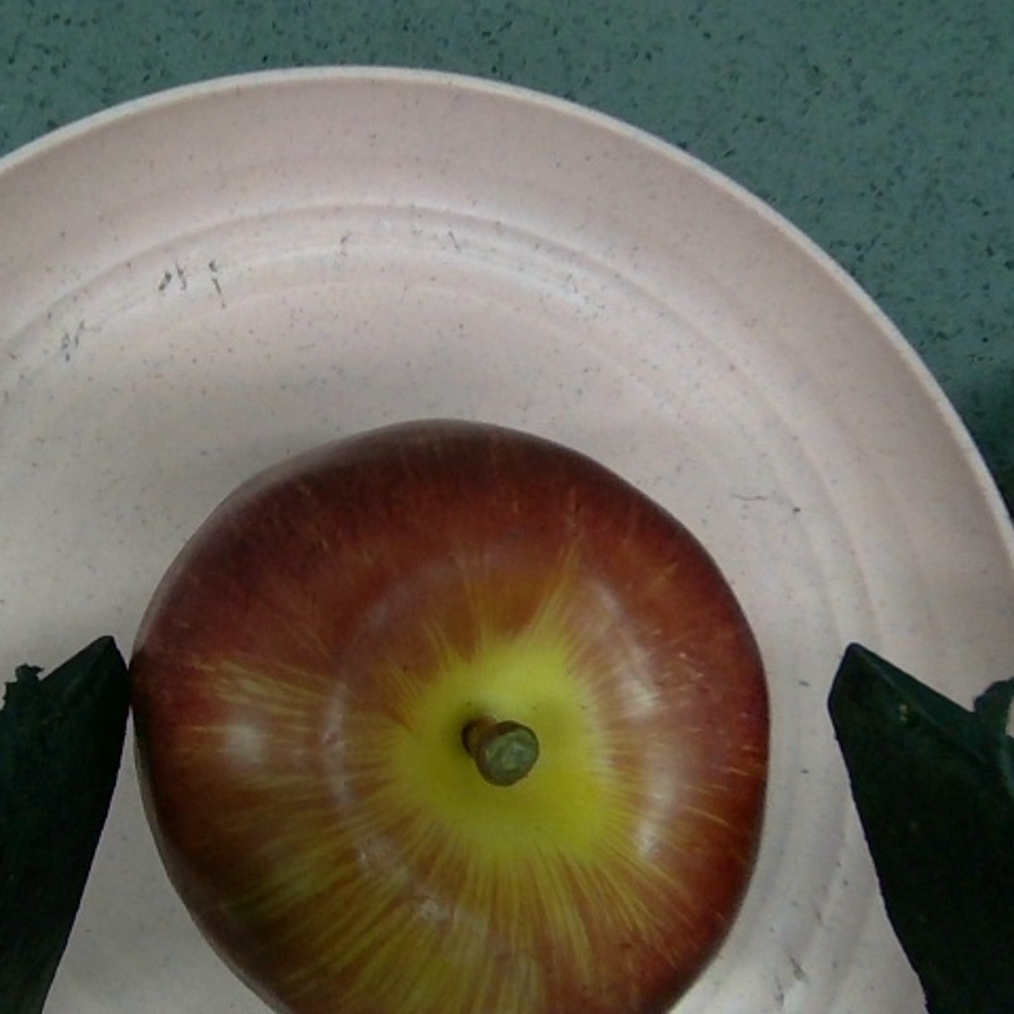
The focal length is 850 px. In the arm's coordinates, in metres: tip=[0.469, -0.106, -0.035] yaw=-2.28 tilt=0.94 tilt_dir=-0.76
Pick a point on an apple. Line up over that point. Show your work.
Apple: at (448, 782)
Going straight down, the gripper lands at: (478, 672)
Error right in the picture ≈ -0.006 m
Error up in the picture ≈ -0.014 m
Picture right, in the arm's axes = (cos(yaw), sin(yaw)) = (cos(-2.28), sin(-2.28)) = (-0.651, -0.759)
Picture up, in the arm's axes = (-sin(yaw), cos(yaw)) = (0.759, -0.651)
Move = error right · picture right + error up · picture up = -0.006 · (-0.651, -0.759) + (-0.014) · (0.759, -0.651) = (-0.007, 0.014) m
Goal = tip + move = (0.469, -0.106) + (-0.007, 0.014) = (0.462, -0.092) m
Length of the move = √((-0.007)² + 0.014²) = 0.016 m
Lined up before the move (within 0.02 m)? 0.016 < 0.02, so yes
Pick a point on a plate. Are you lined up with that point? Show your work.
Plate: at (353, 254)
Going straight down, the gripper lands at: (478, 672)
Error right in the picture ≈ -0.017 m
Error up in the picture ≈ 0.090 m
Picture right, in the arm's axes = (cos(yaw), sin(yaw)) = (cos(-2.28), sin(-2.28)) = (-0.651, -0.759)
Picture up, in the arm's axes = (-sin(yaw), cos(yaw)) = (0.759, -0.651)
Move = error right · picture right + error up · picture up = -0.017 · (-0.651, -0.759) + 0.090 · (0.759, -0.651) = (0.079, -0.046) m
Goal = tip + move = (0.469, -0.106) + (0.079, -0.046) = (0.548, -0.152) m
Length of the move = √(0.079² + (-0.046)²) = 0.091 m
Lined up (within 0.02 m)? 0.091 ≥ 0.02, so no
